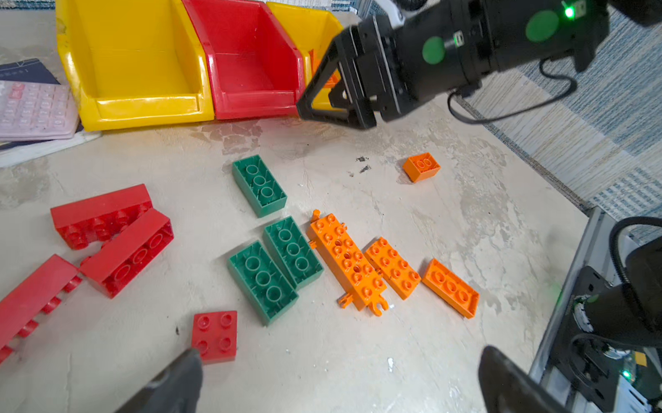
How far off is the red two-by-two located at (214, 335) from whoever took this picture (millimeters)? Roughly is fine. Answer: 221
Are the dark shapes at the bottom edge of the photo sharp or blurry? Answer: They are blurry and out of focus.
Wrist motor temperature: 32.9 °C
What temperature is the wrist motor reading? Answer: 32.9 °C
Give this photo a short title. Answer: Robot arm and colourful toy bricks
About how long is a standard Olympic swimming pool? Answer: An Olympic swimming pool is 50 metres long.
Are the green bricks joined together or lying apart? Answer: The green bricks are lying apart from each other.
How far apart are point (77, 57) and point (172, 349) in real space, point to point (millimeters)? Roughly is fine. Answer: 268
